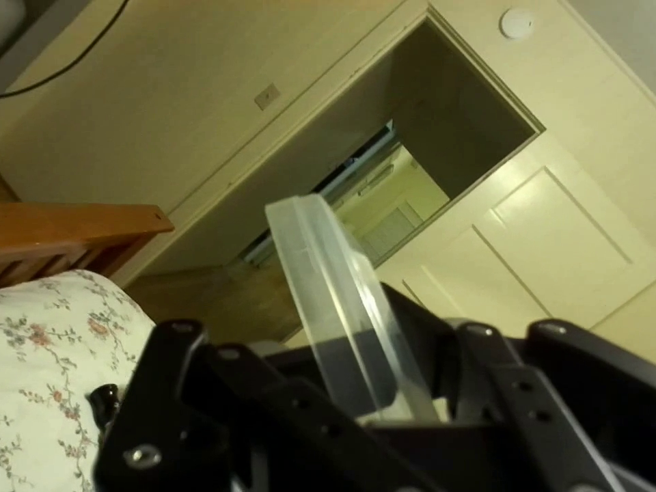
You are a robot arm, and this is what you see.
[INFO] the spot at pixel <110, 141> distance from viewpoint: 274 centimeters
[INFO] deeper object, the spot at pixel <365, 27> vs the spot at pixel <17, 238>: The spot at pixel <365, 27>
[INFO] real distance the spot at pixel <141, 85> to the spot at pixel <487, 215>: 196 centimeters
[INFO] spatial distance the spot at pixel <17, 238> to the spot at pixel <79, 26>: 259 centimeters
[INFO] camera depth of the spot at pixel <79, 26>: 266 centimeters
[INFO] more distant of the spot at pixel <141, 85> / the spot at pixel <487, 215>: The spot at pixel <141, 85>
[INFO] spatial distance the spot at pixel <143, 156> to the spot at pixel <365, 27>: 136 centimeters
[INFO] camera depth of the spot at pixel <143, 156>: 272 centimeters
